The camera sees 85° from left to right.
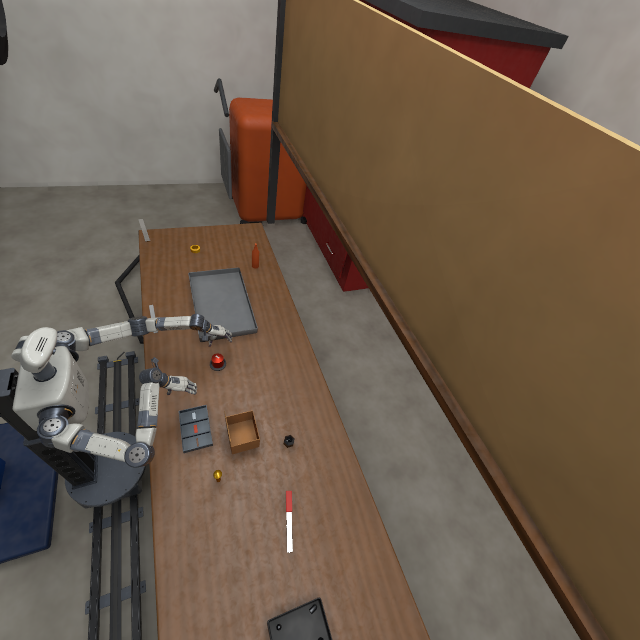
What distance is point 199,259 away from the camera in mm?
2643

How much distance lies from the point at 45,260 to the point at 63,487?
243.7cm

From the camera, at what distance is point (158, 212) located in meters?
4.449

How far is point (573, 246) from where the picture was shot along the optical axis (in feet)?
2.418

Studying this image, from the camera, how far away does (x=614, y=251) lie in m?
0.668

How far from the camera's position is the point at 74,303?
10.874 ft

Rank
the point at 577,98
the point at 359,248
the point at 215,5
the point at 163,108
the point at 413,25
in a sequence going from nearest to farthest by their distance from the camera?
1. the point at 359,248
2. the point at 413,25
3. the point at 577,98
4. the point at 215,5
5. the point at 163,108

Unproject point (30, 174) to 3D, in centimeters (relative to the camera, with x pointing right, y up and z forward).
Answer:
(-354.6, 178.2, 427.6)

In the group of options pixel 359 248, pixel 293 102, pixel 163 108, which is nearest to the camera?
pixel 359 248

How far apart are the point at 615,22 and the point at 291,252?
11.099ft

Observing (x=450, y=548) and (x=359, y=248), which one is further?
(x=450, y=548)

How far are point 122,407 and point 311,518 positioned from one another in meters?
1.884

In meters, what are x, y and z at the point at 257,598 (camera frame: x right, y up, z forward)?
(-0.250, -1.112, 1.394)

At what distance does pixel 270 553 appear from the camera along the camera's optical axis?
4.919ft

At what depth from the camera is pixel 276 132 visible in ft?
7.920

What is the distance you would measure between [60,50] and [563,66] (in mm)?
4789

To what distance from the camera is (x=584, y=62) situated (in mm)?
2815

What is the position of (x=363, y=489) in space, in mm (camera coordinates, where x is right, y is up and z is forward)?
(216, -842, 1734)

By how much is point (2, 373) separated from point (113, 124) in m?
3.939

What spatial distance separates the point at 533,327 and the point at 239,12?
4.694 metres

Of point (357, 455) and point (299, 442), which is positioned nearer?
point (299, 442)

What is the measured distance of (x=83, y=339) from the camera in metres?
1.662

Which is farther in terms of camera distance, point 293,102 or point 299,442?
point 293,102
